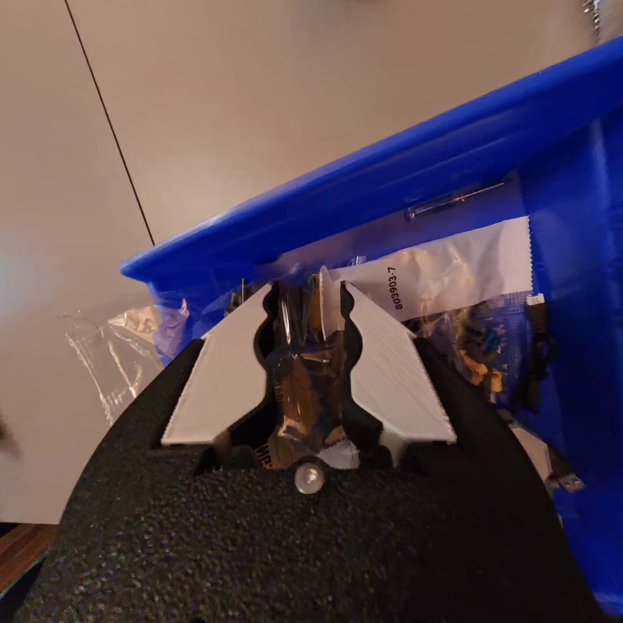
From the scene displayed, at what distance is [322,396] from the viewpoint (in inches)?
6.04

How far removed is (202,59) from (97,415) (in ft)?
1.282

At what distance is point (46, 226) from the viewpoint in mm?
272

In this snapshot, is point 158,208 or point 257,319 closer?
point 257,319

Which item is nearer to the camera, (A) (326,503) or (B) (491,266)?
(A) (326,503)

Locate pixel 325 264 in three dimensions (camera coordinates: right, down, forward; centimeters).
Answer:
(1.0, -3.5, 19.6)

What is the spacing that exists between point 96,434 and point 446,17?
0.520 metres

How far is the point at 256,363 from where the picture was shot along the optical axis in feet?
0.274

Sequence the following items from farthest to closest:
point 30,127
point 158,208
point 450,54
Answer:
point 30,127, point 158,208, point 450,54

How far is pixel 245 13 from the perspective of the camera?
169 millimetres

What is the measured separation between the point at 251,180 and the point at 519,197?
0.584ft

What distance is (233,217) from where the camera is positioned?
98 mm

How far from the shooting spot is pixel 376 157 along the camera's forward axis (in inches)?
3.33

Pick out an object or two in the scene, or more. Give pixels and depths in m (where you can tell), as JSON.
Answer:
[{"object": "blue bin", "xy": [370, 189], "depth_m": 0.113}, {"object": "white packet", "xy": [438, 279], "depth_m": 0.166}, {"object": "clear crinkly bag", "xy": [303, 381]}]

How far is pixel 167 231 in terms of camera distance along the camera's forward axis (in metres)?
0.226

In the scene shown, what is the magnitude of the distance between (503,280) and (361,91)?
152mm

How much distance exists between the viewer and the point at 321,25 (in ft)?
0.532

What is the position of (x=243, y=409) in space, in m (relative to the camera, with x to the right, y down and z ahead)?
(-0.018, 0.026, 0.069)
